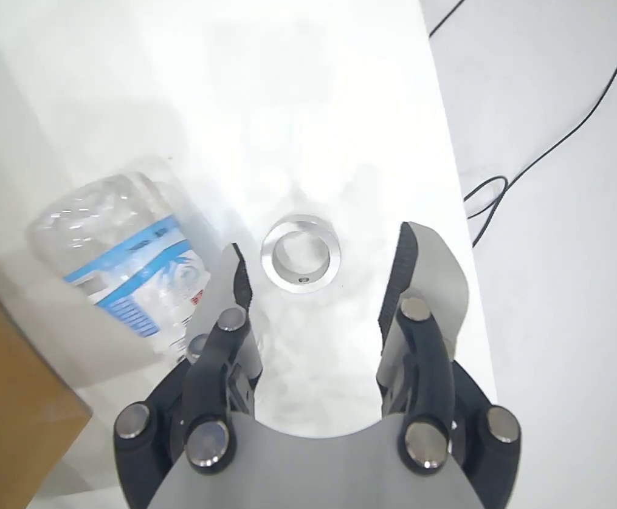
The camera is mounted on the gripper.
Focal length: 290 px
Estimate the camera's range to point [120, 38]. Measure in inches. Around 6 inches.
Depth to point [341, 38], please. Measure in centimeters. Around 15 centimeters.
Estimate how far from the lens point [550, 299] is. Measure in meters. Around 0.81 meters.
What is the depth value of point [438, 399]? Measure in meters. Around 0.07 meters.
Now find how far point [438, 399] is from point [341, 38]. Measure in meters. Around 0.17 meters.
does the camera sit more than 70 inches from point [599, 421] No.
